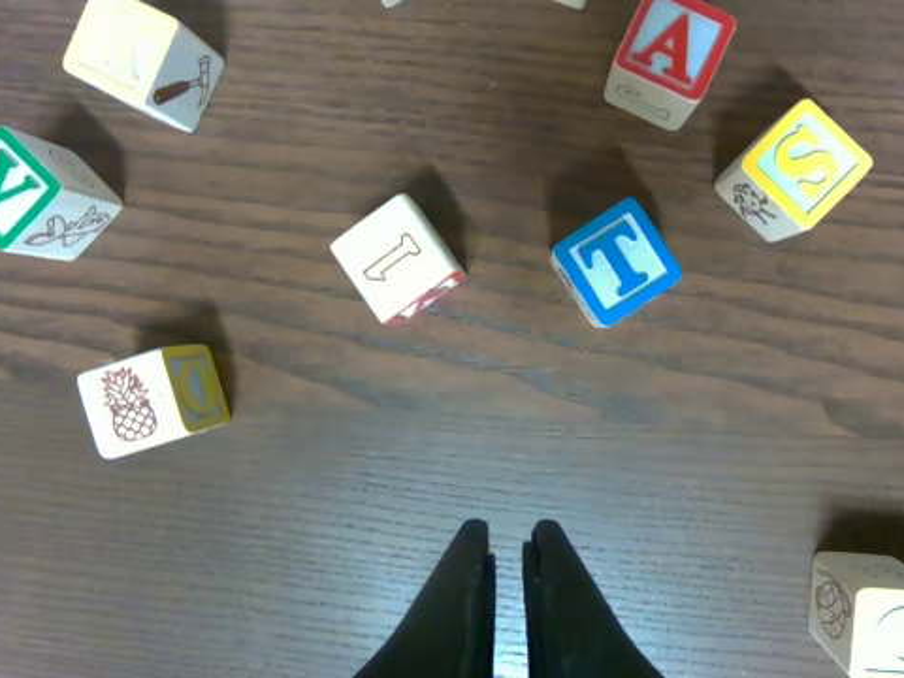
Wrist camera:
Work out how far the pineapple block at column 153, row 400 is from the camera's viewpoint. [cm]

It's 19.6 centimeters away.

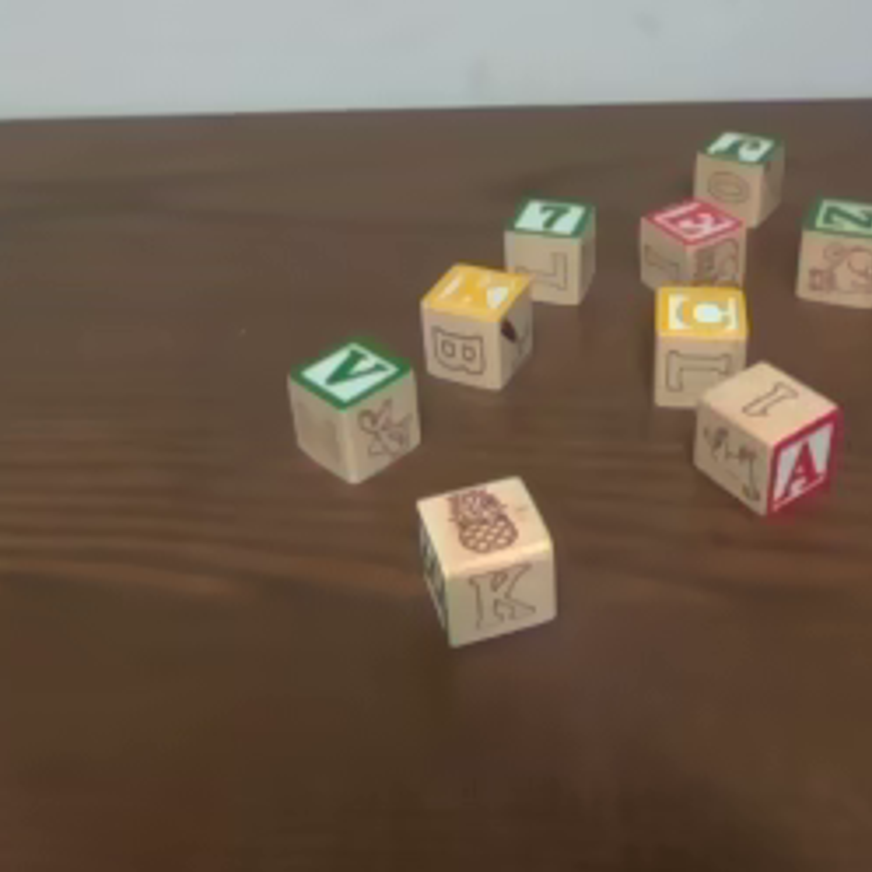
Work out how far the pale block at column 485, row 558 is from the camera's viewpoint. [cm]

It's 29.2 centimeters away.

